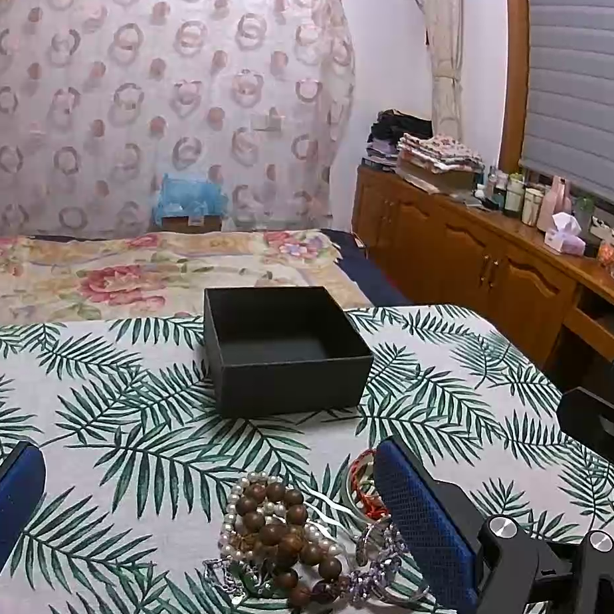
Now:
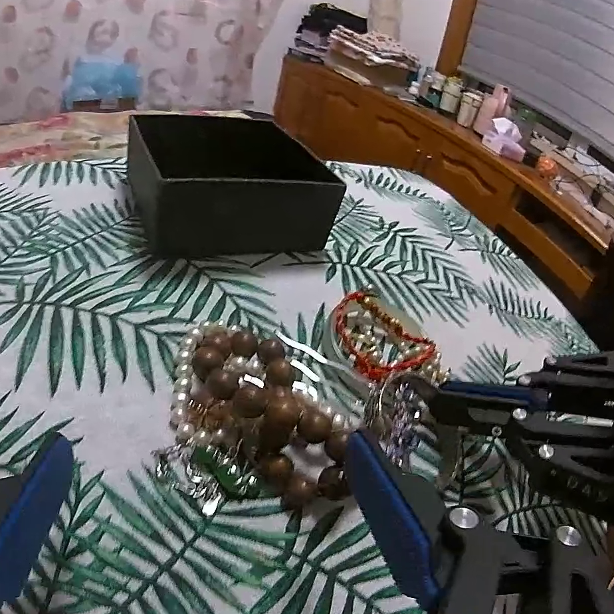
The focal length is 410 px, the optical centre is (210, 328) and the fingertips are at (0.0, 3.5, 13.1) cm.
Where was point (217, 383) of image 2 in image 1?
[249, 521]
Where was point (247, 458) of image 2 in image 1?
[267, 571]
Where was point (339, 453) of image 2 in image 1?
[328, 573]
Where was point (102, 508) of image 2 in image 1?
[164, 593]
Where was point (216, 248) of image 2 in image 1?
[268, 411]
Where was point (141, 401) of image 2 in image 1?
[200, 527]
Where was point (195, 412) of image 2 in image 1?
[235, 538]
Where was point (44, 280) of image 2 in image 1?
[136, 431]
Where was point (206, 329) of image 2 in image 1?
[252, 478]
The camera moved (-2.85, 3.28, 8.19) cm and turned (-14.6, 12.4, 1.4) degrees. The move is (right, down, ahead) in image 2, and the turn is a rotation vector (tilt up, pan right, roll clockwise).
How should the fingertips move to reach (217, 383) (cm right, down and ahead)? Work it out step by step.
Same point in image 1: (249, 521)
Lens distortion: too large to triangulate
Estimated depth: about 16.8 cm
Right of the camera = (x - centre x) * depth / focal length = (217 - 210) * 16.8 / 410 = 0.3 cm
Down from the camera = (y - centre y) * depth / focal length = (383 - 328) * 16.8 / 410 = 2.3 cm
Offset = (right, down, depth) - fingertips = (0.3, 2.3, 16.8) - (0.0, 3.5, 13.1) = (0.3, -1.2, 3.7) cm
Between the fingers? no
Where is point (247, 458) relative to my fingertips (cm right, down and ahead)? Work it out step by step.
Same point in image 1: (267, 571)
Lens distortion: too large to triangulate
Estimated depth: about 16.2 cm
Right of the camera: about 1.5 cm
Down from the camera: about 5.4 cm
Offset = (right, down, depth) - fingertips = (1.5, 5.4, 16.2) - (0.0, 3.5, 13.1) = (1.5, 1.9, 3.1) cm
Between the fingers? no
